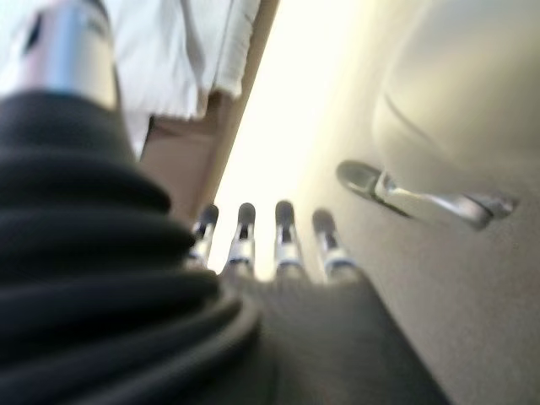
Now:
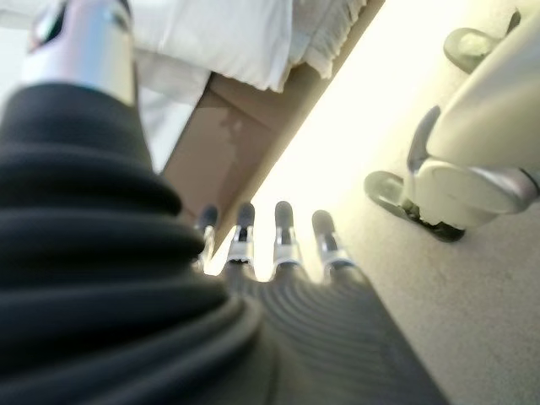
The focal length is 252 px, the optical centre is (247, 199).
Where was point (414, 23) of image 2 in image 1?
[299, 32]
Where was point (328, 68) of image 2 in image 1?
[239, 87]
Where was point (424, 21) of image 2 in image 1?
[306, 28]
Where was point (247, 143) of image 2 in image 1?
[194, 159]
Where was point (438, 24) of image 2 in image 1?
[316, 28]
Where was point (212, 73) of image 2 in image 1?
[151, 113]
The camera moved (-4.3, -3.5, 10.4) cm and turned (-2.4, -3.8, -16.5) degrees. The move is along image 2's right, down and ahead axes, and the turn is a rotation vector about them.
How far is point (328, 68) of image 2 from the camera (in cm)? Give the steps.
Match in image 1: (239, 87)
Lens distortion: small
Corrected for the turn = (239, 87) rotated by (2.4, 3.8, 16.5) degrees = (290, 79)
Disparity in x = 290 - 328 = -38 px
Pixels from centre = 290 - 247 = 43 px
Depth = (focal length * move right - pixels from centre * move ahead) / disparity = (252 * (-4.3) - 43 * 10.4) / (-38) = (-1083.6 - 447.2) / (-38) = -1530.8 / (-38) = 40.3 cm
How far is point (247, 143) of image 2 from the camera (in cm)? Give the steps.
Match in image 1: (194, 159)
Lens distortion: small
Corrected for the turn = (194, 159) rotated by (2.4, 3.8, 16.5) degrees = (226, 138)
Disparity in x = 226 - 247 = -21 px
Pixels from centre = 226 - 247 = -21 px
Depth = (focal length * move right - pixels from centre * move ahead) / disparity = (252 * (-4.3) - (-21) * 10.4) / (-21) = (-1083.6 - (-218.4)) / (-21) = -865.2 / (-21) = 41.2 cm
